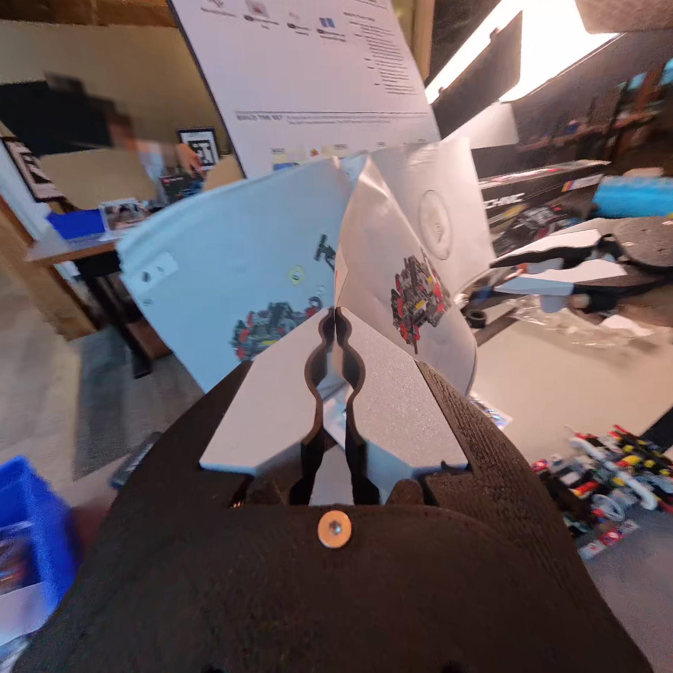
**What's the depth to the surface at (580, 211)?
1. 59 cm 2. 267 cm 3. 161 cm 4. 97 cm**
1. 59 cm

**Quick one: the surface at (640, 122) or the table seen at (517, 371), which is farther out from the camera?
1. the table seen at (517, 371) 2. the surface at (640, 122)**
2. the surface at (640, 122)

**Please verify whether the lens is less than 20 cm from the large white instruction sheet seen at (313, 80).
1. Yes 2. No**
2. No

**Which of the surface at (429, 9) and the black set box seen at (539, 196) is at the front, depth-wise?
1. the surface at (429, 9) 2. the black set box seen at (539, 196)**
2. the black set box seen at (539, 196)

**Work out how far the surface at (525, 485) is from the camera's viewpoint.
1. 2 cm 2. 3 cm 3. 6 cm 4. 4 cm**
3. 6 cm

**Could you estimate how far the surface at (422, 368) is from the camera?
1. 20 cm 2. 6 cm 3. 14 cm 4. 9 cm**
4. 9 cm

